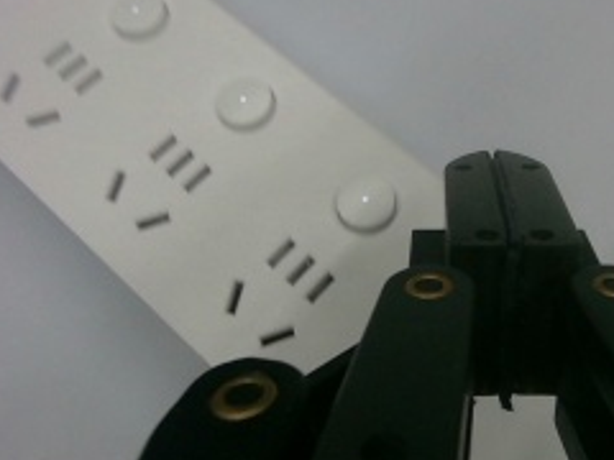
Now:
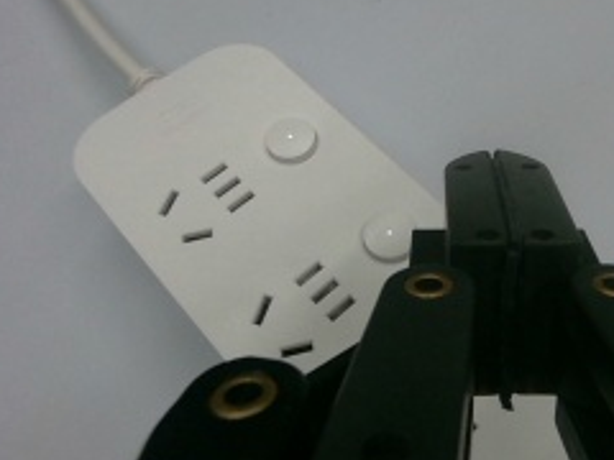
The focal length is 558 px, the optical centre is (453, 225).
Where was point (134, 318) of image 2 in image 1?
[7, 217]
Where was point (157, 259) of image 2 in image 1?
[3, 146]
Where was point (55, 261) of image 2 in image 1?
out of view
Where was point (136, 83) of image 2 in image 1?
out of view
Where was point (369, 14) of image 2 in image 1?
out of view
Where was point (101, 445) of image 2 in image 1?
out of view
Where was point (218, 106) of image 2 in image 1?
out of view
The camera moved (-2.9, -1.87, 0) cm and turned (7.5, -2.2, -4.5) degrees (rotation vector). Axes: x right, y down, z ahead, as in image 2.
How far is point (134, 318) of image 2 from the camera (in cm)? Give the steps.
Same point in image 1: (7, 217)
Lens distortion: small
Corrected for the turn = (7, 217) rotated by (-7.5, 2.2, 4.5) degrees = (39, 256)
Disparity in x = 39 − 134 = -95 px
Pixels from centre = 39 − 453 = -414 px
Depth = (focal length × move right − pixels from centre × move ahead) ÷ disparity = (558 × (-2.9) − (-414) × 0) ÷ (-95) = (-1618.2 − 0) ÷ (-95) = -1618.2 ÷ (-95) = 17.0 cm
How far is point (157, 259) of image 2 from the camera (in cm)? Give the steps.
Same point in image 1: (3, 146)
Lens distortion: small
Corrected for the turn = (3, 146) rotated by (-7.5, 2.2, 4.5) degrees = (47, 188)
Disparity in x = 47 − 157 = -110 px
Pixels from centre = 47 − 453 = -406 px
Depth = (focal length × move right − pixels from centre × move ahead) ÷ disparity = (558 × (-2.9) − (-406) × 0) ÷ (-110) = (-1618.2 − 0) ÷ (-110) = -1618.2 ÷ (-110) = 14.7 cm
